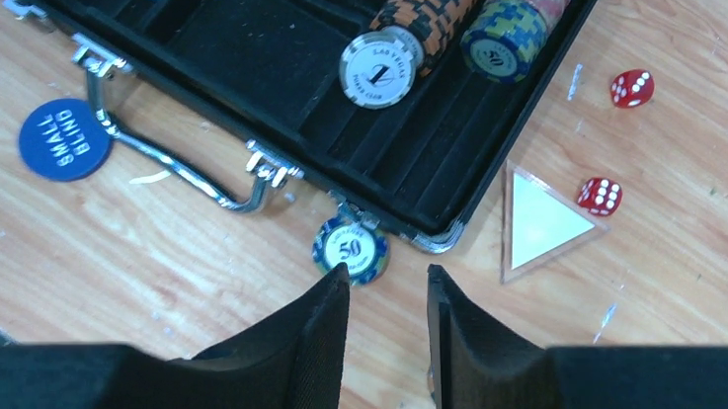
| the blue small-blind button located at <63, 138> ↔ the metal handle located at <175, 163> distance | 2.6 inches. |
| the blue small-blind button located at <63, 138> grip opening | 1.6 inches. |
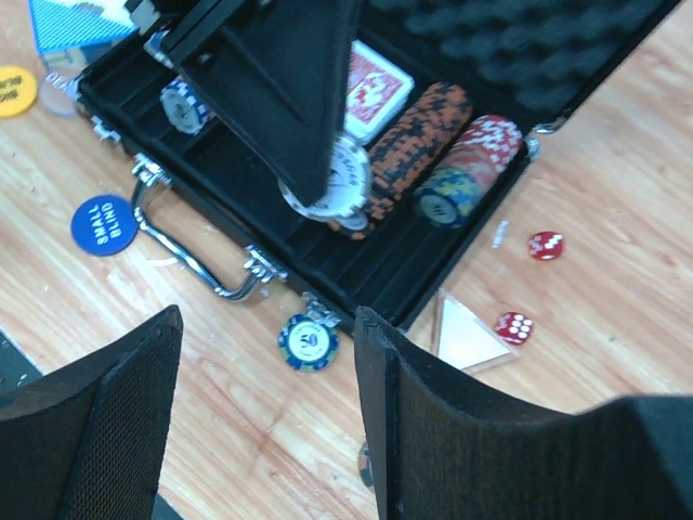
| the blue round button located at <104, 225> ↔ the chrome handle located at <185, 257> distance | 2.6 inches. |
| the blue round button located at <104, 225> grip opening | 1.7 inches. |
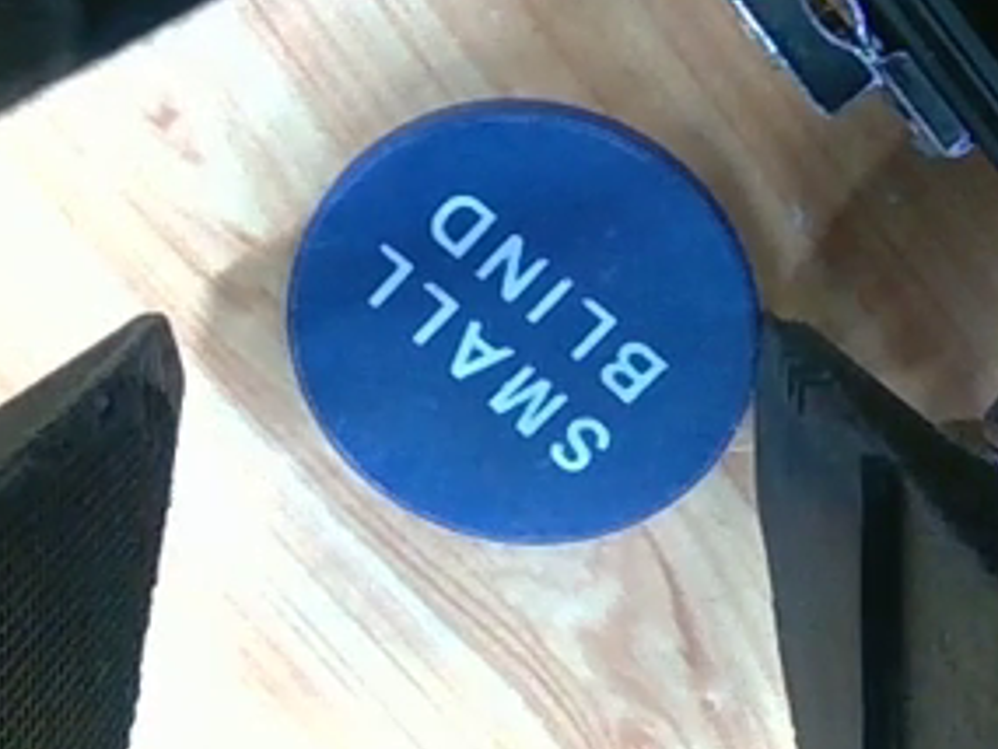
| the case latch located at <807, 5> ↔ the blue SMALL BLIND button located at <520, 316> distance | 2.2 inches. |
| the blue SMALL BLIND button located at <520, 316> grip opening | 1.9 inches. |
